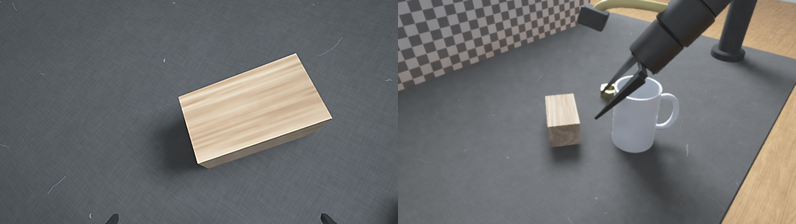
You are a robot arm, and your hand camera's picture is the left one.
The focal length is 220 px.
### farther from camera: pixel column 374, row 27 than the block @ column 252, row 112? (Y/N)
Y

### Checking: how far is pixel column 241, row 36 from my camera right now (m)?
The camera is 0.235 m from pixel column 241, row 36.

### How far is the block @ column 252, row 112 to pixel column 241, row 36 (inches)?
Approximately 4.4 in.

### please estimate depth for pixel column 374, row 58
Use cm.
20.0 cm from the camera.

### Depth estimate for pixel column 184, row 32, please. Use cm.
It's 25.3 cm away.

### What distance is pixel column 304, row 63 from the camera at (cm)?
It's 21.2 cm away.

